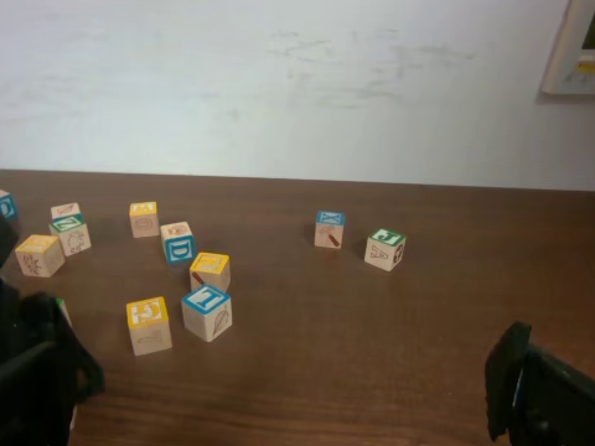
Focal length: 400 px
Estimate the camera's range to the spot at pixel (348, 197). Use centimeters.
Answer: 59.0 cm
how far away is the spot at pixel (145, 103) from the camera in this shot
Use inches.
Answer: 22.8 in
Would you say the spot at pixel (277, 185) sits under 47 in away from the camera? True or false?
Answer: true
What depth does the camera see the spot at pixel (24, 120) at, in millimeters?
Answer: 587 mm
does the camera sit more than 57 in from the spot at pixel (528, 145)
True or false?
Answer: false
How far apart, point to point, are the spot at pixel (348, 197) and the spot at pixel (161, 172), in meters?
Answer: 0.300 m
